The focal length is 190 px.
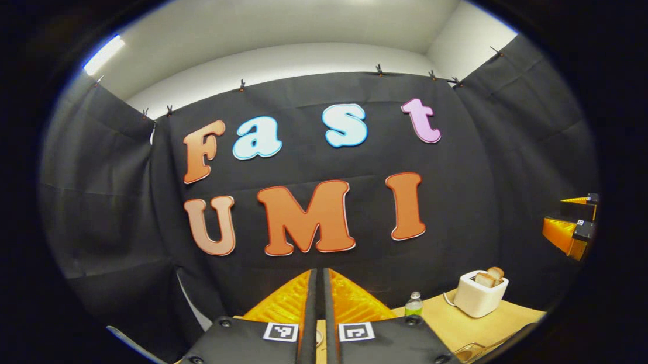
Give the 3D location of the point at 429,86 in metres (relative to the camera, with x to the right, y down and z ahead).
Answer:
(0.595, -0.619, 0.797)

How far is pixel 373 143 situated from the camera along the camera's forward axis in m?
0.735

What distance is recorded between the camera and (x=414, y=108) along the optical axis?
754mm

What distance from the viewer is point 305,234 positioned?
665mm

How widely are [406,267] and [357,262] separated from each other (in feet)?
0.657

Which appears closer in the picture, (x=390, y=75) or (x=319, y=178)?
(x=319, y=178)

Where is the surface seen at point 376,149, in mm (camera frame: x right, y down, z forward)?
(212, -149, 726)

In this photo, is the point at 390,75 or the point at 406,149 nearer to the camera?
the point at 406,149

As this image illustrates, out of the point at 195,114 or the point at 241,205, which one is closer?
the point at 241,205

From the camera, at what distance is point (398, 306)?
570 mm

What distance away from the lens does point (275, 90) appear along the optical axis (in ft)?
2.770

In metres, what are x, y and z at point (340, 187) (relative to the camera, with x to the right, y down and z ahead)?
(0.059, 0.024, 0.686)

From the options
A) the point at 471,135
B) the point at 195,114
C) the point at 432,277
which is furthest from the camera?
the point at 195,114

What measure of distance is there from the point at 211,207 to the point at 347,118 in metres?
0.755

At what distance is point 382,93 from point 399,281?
3.166 feet

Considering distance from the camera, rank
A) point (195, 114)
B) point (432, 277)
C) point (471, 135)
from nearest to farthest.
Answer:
point (432, 277)
point (471, 135)
point (195, 114)

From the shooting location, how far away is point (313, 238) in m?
0.669

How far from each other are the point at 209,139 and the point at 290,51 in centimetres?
96.9

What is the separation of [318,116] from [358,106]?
192mm

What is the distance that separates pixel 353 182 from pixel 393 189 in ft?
0.511

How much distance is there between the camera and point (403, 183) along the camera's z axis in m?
0.669

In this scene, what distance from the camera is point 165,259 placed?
633mm

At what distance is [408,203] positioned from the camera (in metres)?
0.652
